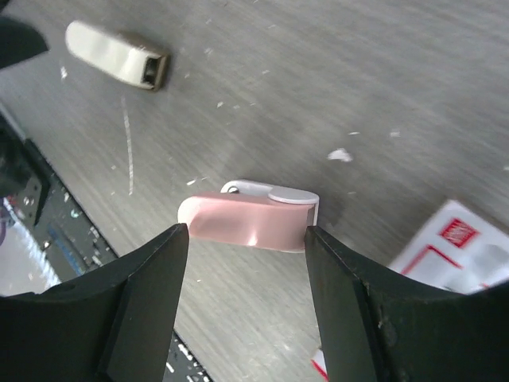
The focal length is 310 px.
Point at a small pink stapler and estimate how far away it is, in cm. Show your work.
Location: (250, 219)
Endpoints: (181, 203), (315, 223)
Apparent size = sqrt((315 - 181)^2 + (223 - 203)^2) = 135 px
True size ≈ 6.7 cm
Depth = focal length * true size / apparent size = 310 * 6.7 / 135 = 15.4 cm
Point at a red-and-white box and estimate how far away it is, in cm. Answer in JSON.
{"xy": [454, 239], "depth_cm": 12.3}
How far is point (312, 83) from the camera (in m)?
0.16
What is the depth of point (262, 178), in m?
0.18
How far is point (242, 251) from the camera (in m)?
0.20
